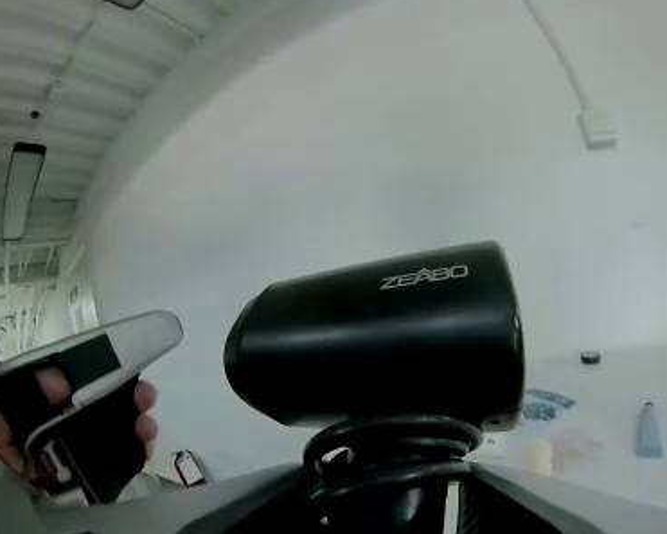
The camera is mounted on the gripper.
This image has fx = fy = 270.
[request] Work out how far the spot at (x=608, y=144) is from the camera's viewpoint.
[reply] 0.480 m
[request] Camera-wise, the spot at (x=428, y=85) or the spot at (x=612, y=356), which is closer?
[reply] the spot at (x=612, y=356)
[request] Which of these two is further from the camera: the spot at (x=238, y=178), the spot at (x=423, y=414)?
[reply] the spot at (x=238, y=178)
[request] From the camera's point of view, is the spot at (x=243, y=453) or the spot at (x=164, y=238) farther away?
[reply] the spot at (x=164, y=238)
